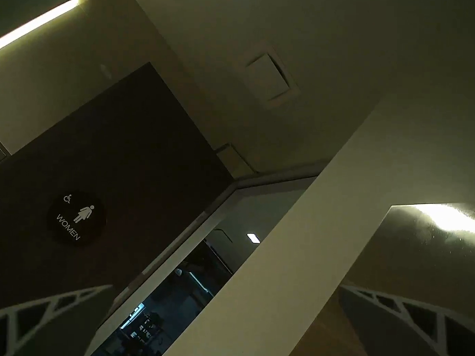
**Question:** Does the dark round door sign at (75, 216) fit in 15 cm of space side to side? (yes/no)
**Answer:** no

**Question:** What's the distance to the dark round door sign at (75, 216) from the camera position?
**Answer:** About 168.7 cm from the camera.

